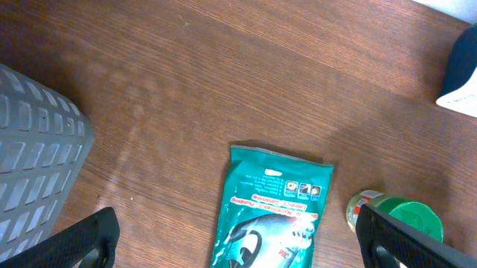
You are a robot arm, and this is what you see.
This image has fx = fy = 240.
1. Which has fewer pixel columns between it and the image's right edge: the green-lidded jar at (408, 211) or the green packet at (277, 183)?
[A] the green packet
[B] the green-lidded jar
B
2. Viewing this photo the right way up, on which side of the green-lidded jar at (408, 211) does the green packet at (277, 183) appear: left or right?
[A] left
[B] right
A
